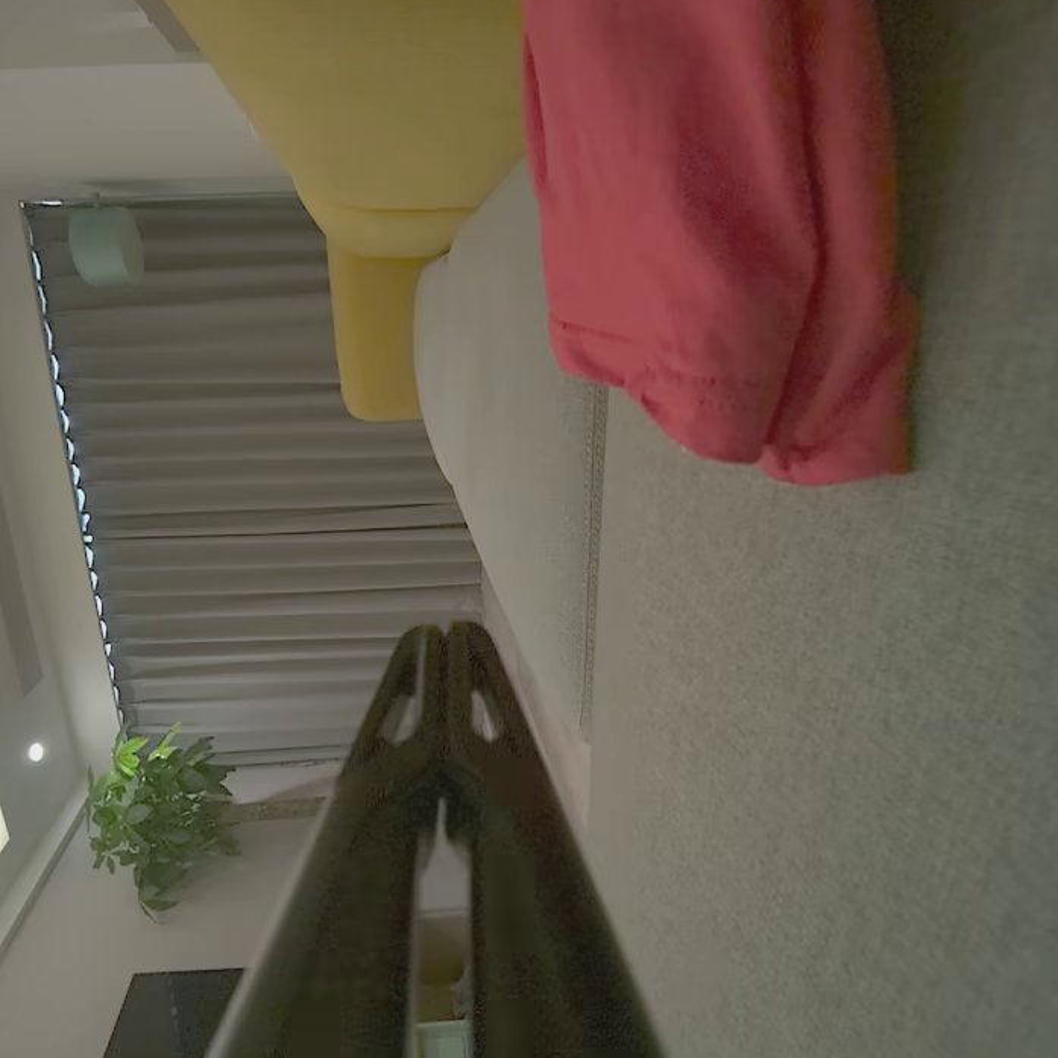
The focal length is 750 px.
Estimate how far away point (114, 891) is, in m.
3.472
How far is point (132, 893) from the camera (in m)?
3.465
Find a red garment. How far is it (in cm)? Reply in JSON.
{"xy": [703, 81], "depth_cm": 14.9}
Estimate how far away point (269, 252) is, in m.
3.427
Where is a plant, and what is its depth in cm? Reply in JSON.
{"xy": [157, 797], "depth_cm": 342.2}
